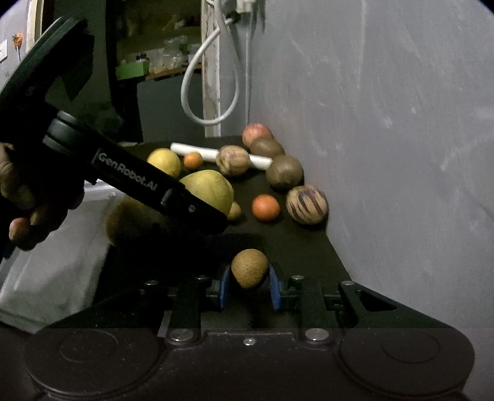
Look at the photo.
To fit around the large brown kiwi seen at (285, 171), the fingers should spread 5 centimeters.
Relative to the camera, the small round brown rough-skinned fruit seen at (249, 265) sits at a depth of 14 centimeters.
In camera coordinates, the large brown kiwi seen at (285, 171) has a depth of 33 centimeters.
